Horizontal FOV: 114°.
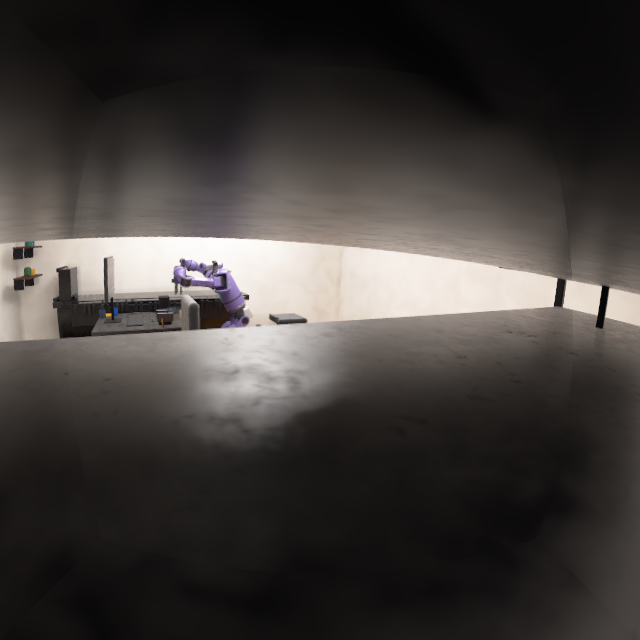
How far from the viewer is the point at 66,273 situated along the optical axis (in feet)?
9.435

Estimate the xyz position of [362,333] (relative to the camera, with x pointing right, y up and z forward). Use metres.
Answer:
(0.077, -0.024, 0.579)

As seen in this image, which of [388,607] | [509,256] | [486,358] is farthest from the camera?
[486,358]

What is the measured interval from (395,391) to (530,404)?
160mm

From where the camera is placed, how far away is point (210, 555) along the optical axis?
120mm

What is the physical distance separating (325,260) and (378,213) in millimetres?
5168

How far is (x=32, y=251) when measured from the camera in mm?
2775

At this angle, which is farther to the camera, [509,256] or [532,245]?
[509,256]

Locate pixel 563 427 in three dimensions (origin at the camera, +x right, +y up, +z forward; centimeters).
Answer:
(24.2, -10.7, 24.5)

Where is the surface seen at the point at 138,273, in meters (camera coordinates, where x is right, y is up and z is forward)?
(-2.380, 0.610, 3.742)

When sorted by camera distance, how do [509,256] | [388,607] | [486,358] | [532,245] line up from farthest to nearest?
[486,358] → [509,256] → [532,245] → [388,607]

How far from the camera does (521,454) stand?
210 millimetres

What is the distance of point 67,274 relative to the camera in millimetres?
2885

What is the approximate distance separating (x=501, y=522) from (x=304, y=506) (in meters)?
0.118

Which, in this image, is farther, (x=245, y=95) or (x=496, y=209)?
(x=496, y=209)

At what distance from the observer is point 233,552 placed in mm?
124

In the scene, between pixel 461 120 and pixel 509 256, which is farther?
pixel 509 256

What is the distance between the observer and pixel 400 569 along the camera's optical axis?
11.9cm

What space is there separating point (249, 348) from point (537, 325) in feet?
2.700

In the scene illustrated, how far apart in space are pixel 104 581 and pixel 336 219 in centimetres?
20.4

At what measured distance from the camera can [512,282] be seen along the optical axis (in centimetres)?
285.4

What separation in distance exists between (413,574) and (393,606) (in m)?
0.022

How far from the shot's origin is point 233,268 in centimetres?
443.2
